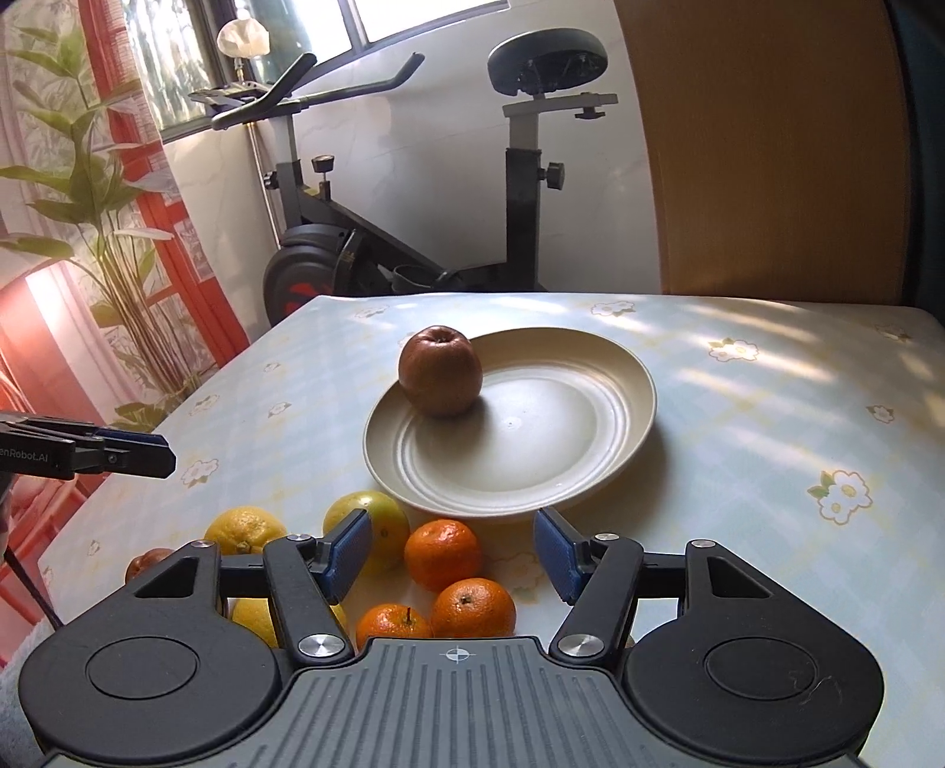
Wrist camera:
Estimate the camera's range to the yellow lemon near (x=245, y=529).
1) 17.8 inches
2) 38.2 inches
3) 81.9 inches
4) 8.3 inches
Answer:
4) 8.3 inches
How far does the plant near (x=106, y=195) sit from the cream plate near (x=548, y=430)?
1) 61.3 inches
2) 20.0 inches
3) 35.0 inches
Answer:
3) 35.0 inches
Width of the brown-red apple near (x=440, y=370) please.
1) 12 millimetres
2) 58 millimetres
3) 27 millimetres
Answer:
2) 58 millimetres
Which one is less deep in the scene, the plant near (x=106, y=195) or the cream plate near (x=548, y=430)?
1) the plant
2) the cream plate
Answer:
2) the cream plate
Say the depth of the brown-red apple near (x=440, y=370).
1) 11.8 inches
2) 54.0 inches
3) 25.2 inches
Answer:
1) 11.8 inches
